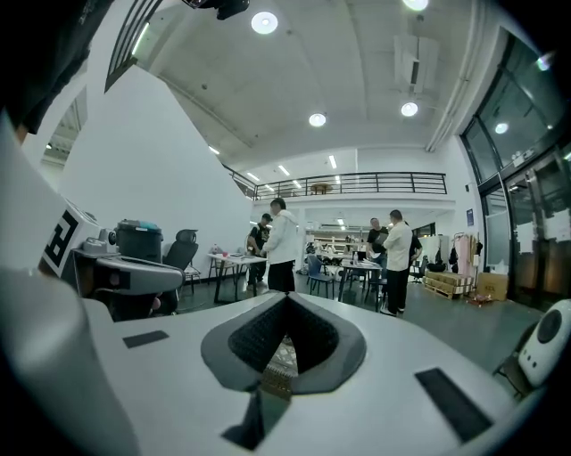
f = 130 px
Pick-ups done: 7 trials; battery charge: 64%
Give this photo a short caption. A fisheye view of people standing around tables in a large, high-ceilinged workspace with an upper balcony.
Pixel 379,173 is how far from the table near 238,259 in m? 4.82 m
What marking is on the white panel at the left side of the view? It has a black and white square marker with a blocky pattern.
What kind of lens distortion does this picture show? Wide-angle fisheye distortion
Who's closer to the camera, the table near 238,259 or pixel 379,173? the table near 238,259
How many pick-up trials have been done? 7 trials
